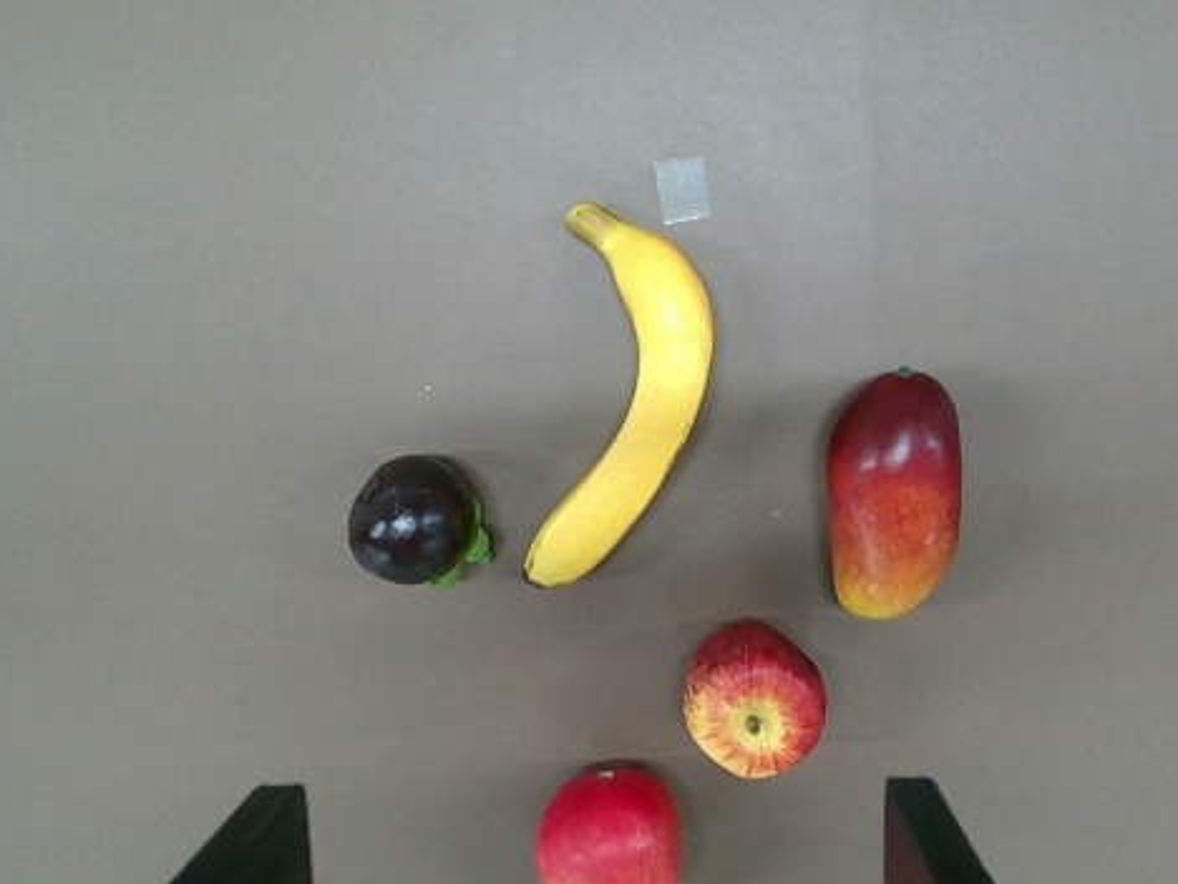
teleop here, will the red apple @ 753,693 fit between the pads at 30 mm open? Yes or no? No
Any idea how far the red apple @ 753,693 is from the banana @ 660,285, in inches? 7.7 in
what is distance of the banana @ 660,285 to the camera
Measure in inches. 17.8 in
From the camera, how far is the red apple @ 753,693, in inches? 18.1 in
